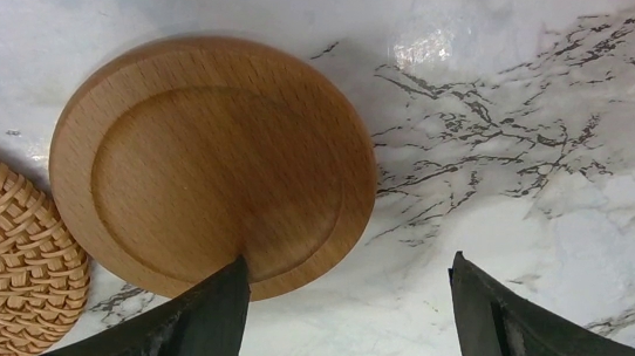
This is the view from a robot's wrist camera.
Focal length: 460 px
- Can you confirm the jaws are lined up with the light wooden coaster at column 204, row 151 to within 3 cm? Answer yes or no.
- No.
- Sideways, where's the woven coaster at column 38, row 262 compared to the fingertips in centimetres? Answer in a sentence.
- It comes to 9.2 cm to the left.
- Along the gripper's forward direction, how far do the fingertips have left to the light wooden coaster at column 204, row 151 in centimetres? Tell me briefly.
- Approximately 1.2 cm.
